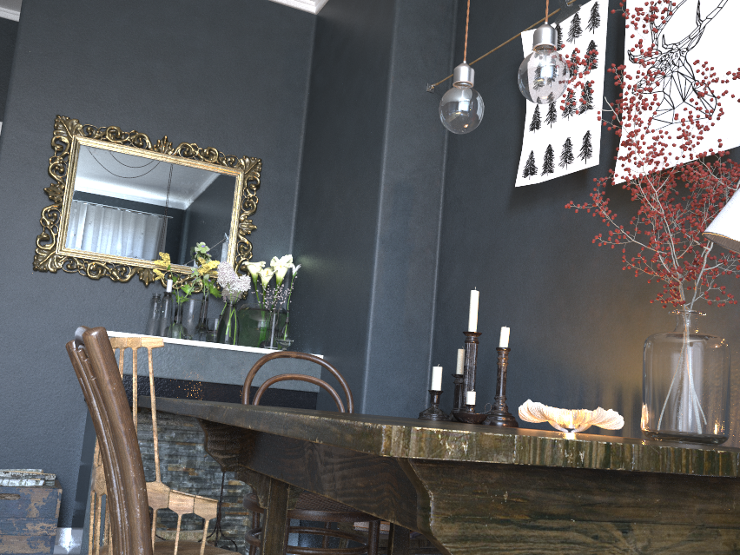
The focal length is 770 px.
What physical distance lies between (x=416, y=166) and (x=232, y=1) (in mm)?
1679

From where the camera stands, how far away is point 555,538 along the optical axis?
1015 millimetres

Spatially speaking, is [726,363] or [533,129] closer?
[726,363]

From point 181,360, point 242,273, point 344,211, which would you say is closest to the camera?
point 181,360

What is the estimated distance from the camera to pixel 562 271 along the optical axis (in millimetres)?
2527

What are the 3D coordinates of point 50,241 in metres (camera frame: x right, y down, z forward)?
(-1.53, -0.17, 3.70)

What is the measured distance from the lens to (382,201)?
10.6 ft

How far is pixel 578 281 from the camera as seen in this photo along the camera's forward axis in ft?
8.04

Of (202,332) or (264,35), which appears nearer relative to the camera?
(202,332)

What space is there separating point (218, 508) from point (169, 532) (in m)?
0.43

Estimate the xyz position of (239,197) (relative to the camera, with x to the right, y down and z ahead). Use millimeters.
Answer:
(-692, -423, 4088)

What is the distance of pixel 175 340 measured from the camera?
10.8ft

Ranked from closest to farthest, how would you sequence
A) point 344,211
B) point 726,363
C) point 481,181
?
point 726,363 → point 481,181 → point 344,211

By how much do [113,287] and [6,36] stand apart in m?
2.09

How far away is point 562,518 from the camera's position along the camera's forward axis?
1.02m

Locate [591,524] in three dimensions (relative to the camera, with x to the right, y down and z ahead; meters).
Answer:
(0.30, 0.34, 1.04)

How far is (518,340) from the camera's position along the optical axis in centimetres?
269

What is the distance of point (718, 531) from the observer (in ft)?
3.73

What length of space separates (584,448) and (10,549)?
2800 millimetres

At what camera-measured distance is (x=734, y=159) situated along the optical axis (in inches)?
77.3

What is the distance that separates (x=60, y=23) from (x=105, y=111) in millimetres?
478

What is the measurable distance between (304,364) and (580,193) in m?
1.57
